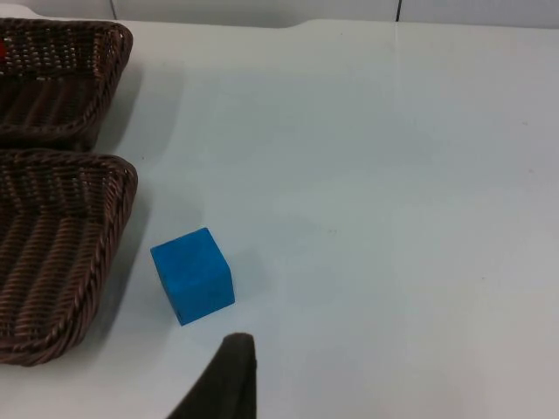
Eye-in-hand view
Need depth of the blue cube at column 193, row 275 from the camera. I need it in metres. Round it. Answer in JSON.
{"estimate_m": 0.41}

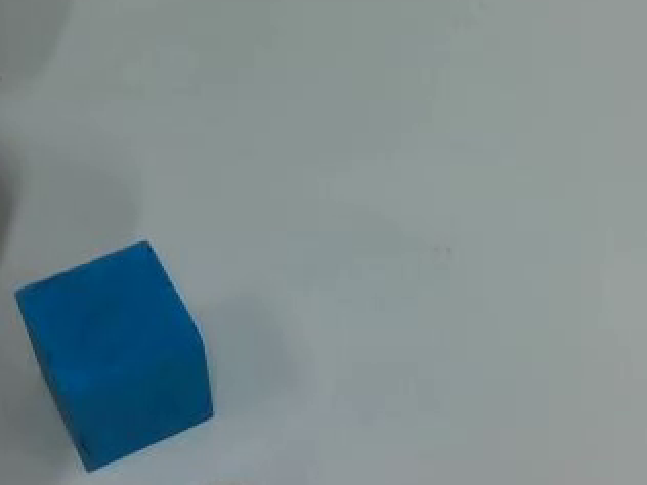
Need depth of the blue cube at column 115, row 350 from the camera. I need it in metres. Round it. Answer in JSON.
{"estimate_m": 0.41}

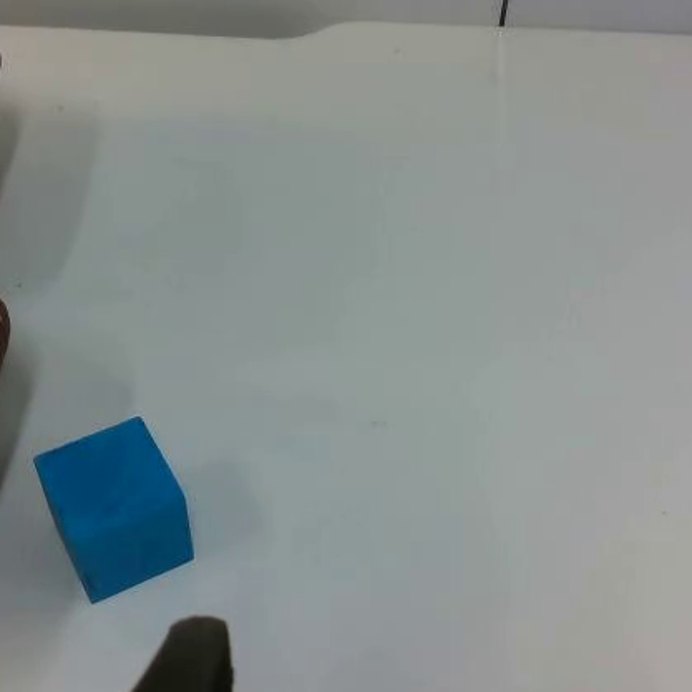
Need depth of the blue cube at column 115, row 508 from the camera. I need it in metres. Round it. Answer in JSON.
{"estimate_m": 0.41}

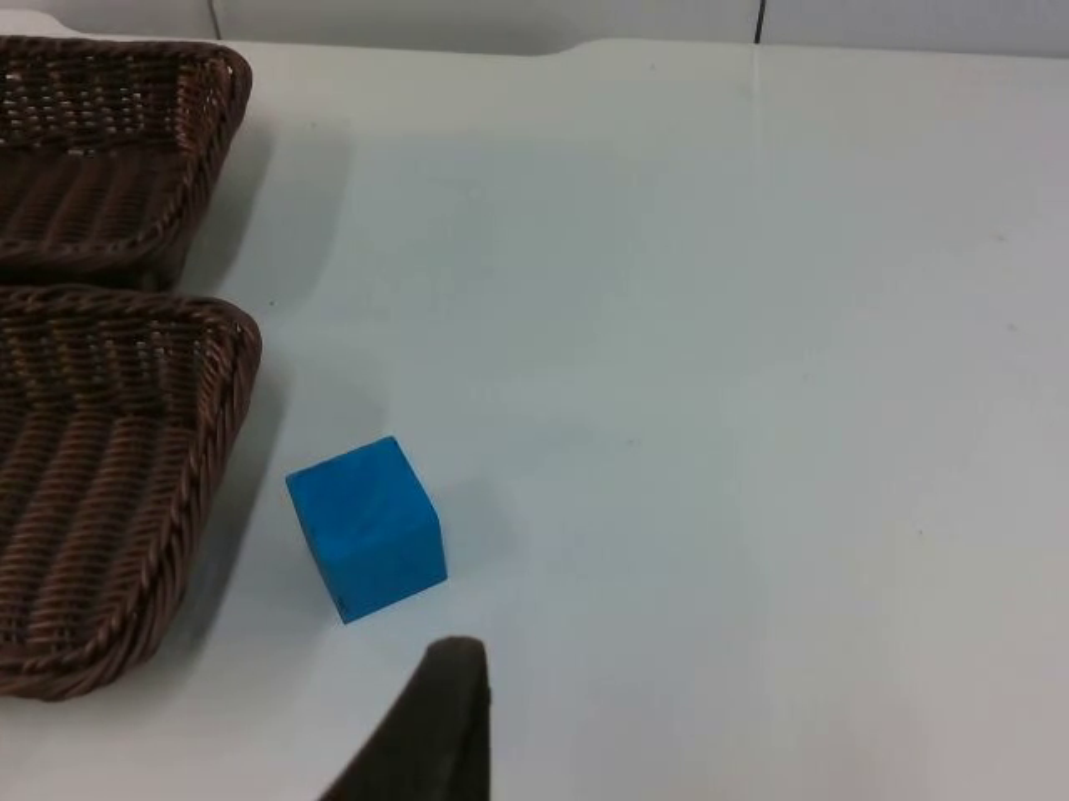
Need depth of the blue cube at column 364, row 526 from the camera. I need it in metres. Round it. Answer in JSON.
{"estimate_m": 0.41}

